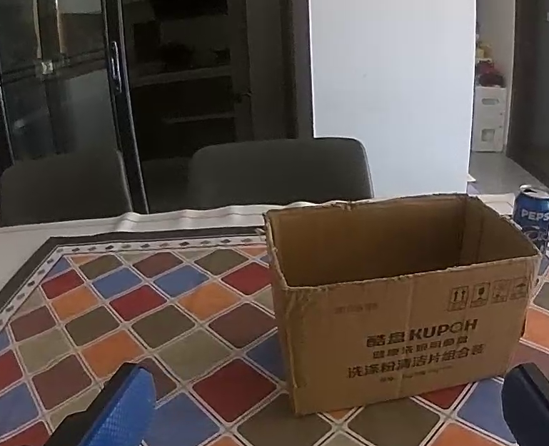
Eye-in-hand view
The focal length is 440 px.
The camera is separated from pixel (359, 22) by 54.2 inches.
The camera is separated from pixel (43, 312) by 22.9 inches.
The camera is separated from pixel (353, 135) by 61.2 inches.
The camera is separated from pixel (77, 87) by 65.3 inches.
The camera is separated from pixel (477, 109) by 132.4 inches.
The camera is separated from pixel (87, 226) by 33.7 inches.
